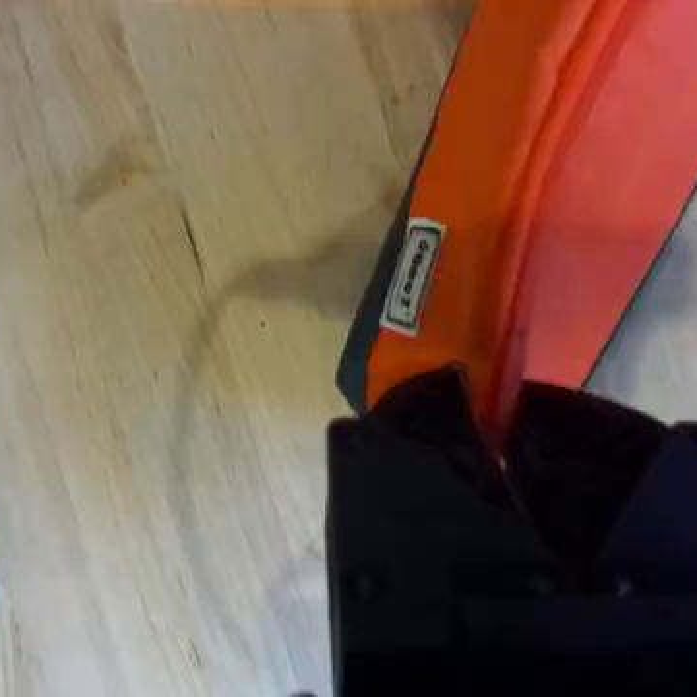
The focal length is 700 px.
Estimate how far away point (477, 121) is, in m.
0.208
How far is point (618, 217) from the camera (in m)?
0.212
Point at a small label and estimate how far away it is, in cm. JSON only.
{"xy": [419, 275], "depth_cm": 22.3}
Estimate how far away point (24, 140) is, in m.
0.312
